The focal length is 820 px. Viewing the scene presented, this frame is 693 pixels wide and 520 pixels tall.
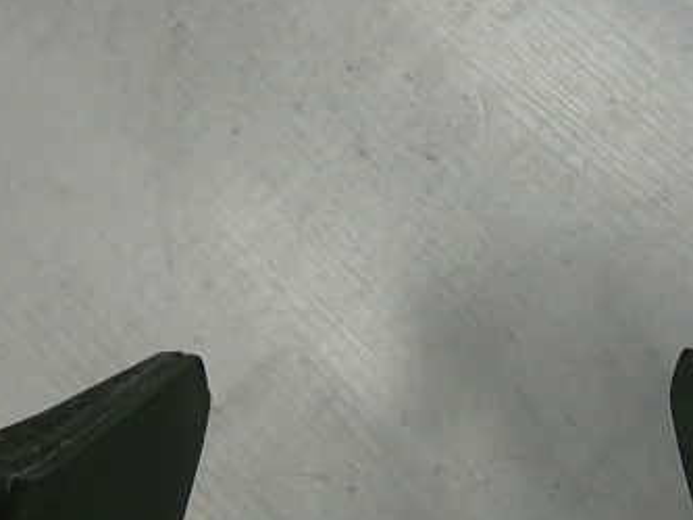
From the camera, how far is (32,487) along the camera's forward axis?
90mm

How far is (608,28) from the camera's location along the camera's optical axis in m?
0.21

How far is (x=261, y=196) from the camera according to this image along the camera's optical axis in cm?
24.6

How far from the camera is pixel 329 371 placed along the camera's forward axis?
0.24 meters

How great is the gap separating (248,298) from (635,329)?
0.11 m

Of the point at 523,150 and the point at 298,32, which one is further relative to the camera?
the point at 298,32

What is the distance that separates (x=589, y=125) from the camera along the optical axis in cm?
21.6

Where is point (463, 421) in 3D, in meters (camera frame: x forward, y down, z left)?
(0.227, 0.045, -0.033)

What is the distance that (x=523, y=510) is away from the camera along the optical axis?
0.729 feet

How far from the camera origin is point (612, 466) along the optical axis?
0.704 ft

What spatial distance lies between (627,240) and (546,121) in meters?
0.04

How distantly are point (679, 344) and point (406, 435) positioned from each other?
0.08 metres

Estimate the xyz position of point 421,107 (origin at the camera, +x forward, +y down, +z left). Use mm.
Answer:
(230, -43, -21)

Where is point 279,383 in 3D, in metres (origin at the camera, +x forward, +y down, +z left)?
(0.244, 0.036, 0.019)

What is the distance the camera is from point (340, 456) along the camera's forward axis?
239 mm

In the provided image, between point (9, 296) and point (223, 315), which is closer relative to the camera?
point (223, 315)

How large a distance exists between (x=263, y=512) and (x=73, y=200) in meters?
0.11

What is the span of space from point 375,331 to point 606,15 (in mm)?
108

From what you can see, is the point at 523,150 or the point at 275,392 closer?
the point at 523,150

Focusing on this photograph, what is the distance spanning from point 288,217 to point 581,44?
0.10m

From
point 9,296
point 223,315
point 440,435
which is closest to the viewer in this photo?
point 440,435

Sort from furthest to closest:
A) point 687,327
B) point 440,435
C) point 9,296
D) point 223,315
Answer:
1. point 9,296
2. point 223,315
3. point 440,435
4. point 687,327

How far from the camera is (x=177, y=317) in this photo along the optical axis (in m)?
0.26
